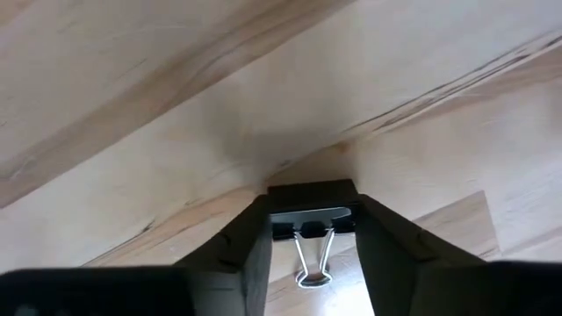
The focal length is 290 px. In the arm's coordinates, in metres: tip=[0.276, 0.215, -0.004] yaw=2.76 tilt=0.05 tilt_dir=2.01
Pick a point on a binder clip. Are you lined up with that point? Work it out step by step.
Binder clip: at (312, 230)
Going straight down, the gripper lands at: (314, 206)
Offset right in the picture: about -0.001 m
Offset up in the picture: about -0.007 m
Picture right, in the arm's axes = (cos(yaw), sin(yaw)) = (cos(2.76), sin(2.76)) = (-0.928, 0.372)
Picture up, in the arm's axes = (-sin(yaw), cos(yaw)) = (-0.372, -0.928)
Move = offset right * picture right + offset up * picture up = -0.001 * (-0.928, 0.372) + (-0.007) * (-0.372, -0.928) = (0.004, 0.006) m
Target = tip + move = (0.276, 0.215) + (0.004, 0.006) = (0.280, 0.221) m
Length of the move = sqrt(0.004^2 + 0.006^2) = 0.007 m
Lined up (within 0.02 m)? 0.007 < 0.02, so yes
